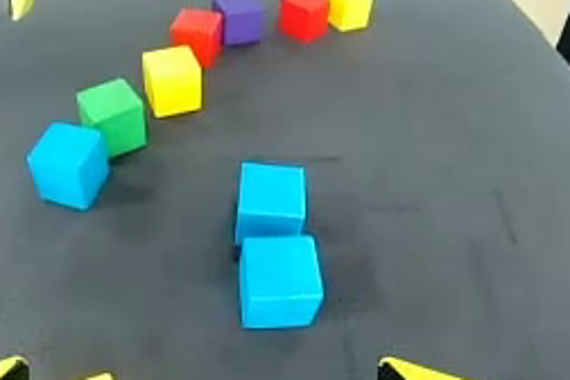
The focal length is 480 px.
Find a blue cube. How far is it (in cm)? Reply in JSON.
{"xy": [66, 159], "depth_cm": 22.5}
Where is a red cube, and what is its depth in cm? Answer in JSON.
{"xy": [304, 5], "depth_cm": 33.8}
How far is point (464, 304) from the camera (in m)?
0.212
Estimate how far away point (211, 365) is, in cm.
19.2
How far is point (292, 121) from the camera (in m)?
0.294
